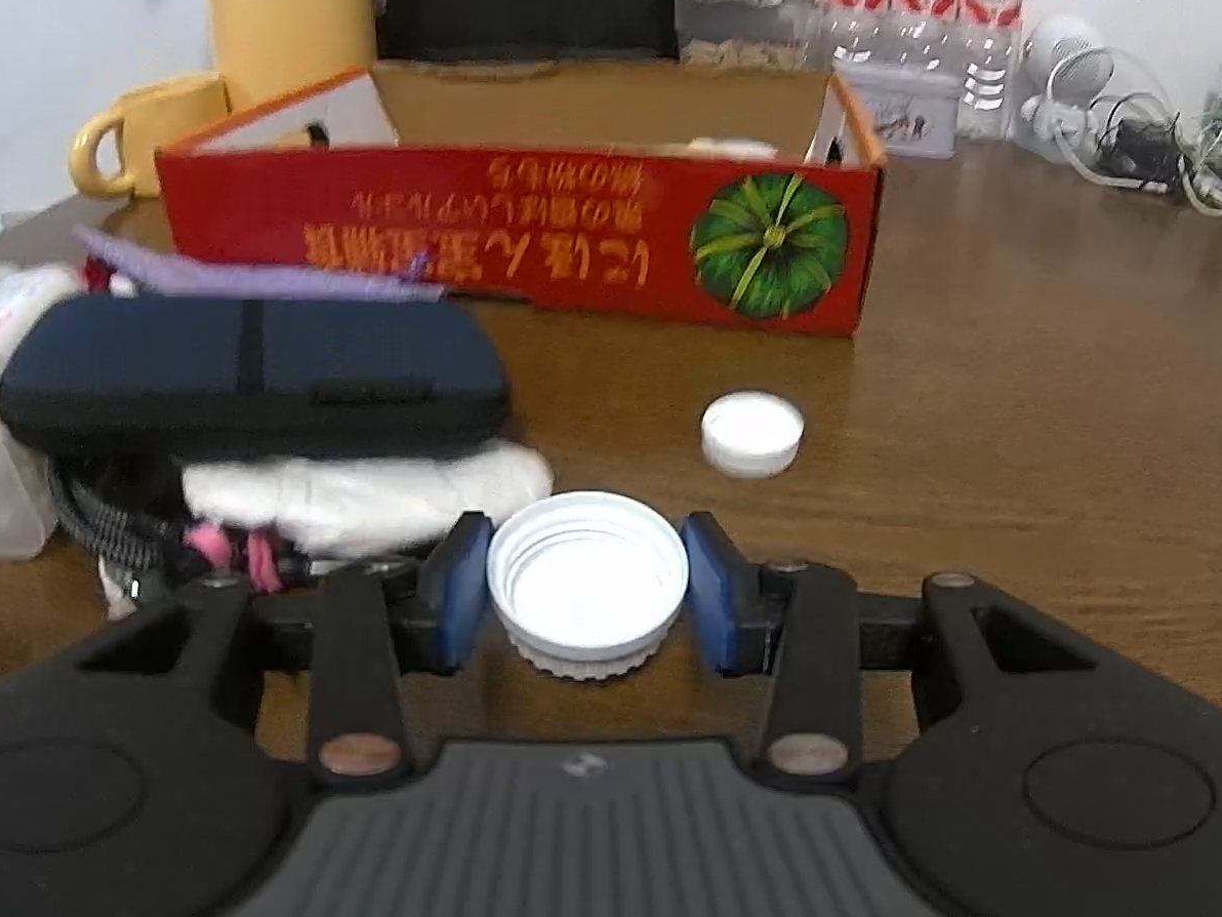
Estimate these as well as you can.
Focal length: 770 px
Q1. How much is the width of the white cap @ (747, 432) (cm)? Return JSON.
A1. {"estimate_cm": 3.0}

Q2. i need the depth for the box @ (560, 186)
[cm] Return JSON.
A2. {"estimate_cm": 28.2}

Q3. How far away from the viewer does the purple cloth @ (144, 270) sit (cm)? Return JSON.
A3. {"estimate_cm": 25.1}

